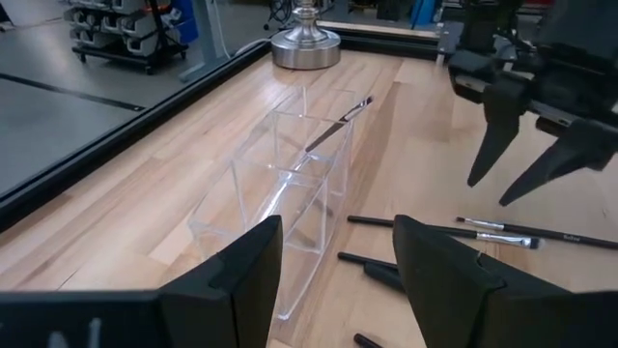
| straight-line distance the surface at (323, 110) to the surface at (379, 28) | 15.1 inches |
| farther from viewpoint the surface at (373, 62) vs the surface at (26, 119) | the surface at (26, 119) |
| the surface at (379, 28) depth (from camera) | 26.8 inches |
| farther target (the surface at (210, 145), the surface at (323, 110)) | the surface at (323, 110) |
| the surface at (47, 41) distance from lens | 132.5 inches |
